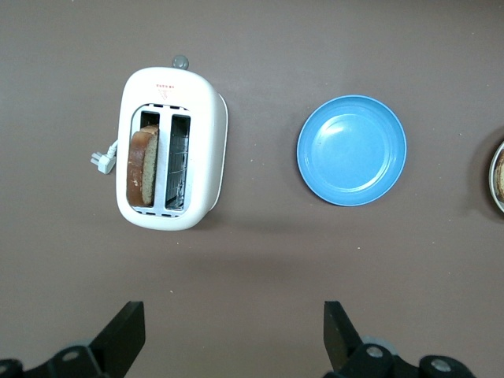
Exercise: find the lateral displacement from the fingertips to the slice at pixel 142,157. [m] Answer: Left 0.124 metres.
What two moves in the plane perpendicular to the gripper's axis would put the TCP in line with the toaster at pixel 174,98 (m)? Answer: Left 0.094 metres, up 0.162 metres.
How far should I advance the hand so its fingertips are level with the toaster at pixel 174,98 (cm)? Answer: About 24.4 centimetres.
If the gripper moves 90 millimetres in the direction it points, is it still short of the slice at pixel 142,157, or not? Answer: Yes.
